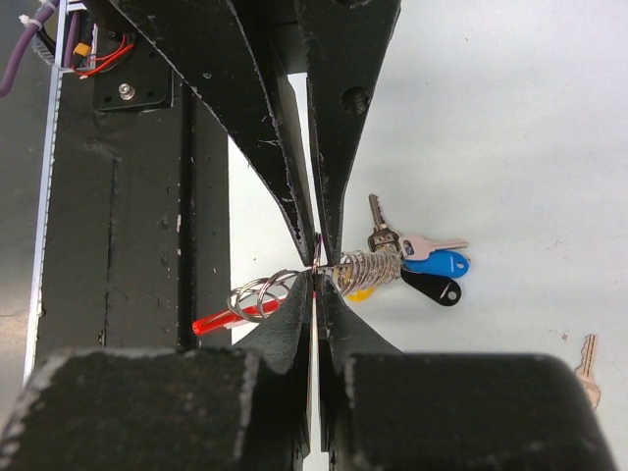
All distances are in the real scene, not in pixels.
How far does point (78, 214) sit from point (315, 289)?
0.950 ft

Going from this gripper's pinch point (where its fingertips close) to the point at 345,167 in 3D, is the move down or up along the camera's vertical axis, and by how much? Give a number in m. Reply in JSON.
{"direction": "up", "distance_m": 0.039}

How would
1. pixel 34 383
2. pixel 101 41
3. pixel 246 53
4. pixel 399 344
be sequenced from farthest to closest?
pixel 101 41, pixel 399 344, pixel 246 53, pixel 34 383

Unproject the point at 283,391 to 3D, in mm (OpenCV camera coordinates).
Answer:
(-4, 19, 47)

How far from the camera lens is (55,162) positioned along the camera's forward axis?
33.9 cm

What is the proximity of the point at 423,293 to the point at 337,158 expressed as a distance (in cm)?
19.7

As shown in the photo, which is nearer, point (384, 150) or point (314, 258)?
point (314, 258)

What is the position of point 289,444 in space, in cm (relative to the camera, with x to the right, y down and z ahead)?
(-0.5, 3.5, 6.4)

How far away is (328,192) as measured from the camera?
0.425 ft

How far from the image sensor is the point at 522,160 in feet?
1.007

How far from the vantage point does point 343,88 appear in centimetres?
9.8

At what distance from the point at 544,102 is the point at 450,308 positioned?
18.9 cm

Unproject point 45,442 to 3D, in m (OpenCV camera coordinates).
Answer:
(-0.021, 0.016, 0.030)

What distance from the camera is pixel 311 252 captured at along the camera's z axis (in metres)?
0.154

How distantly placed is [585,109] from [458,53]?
11.3 cm

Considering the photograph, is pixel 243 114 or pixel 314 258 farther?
pixel 314 258

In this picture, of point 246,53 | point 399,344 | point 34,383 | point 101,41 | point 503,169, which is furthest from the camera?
point 101,41

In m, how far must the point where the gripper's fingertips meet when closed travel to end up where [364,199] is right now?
0.174

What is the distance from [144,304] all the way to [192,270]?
0.046 meters

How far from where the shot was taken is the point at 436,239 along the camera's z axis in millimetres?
300

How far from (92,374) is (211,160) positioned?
0.324m

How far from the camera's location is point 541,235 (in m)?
0.293

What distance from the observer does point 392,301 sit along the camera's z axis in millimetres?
293

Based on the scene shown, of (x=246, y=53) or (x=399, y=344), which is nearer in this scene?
(x=246, y=53)

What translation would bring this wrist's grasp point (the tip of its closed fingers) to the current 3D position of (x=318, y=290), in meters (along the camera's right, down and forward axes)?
(0.001, 0.000, -0.027)

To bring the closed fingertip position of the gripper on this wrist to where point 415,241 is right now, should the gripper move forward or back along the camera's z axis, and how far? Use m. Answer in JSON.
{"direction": "forward", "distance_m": 0.148}

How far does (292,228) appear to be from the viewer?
0.143m
